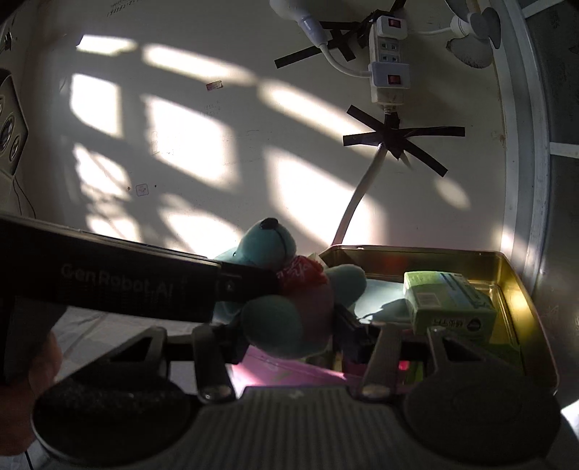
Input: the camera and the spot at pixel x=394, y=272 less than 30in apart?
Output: yes
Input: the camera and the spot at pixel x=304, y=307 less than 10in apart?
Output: yes
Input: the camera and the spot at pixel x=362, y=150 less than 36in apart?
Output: yes
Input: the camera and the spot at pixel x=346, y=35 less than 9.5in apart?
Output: no
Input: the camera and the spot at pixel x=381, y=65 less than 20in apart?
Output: yes
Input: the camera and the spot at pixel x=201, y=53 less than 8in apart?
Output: no
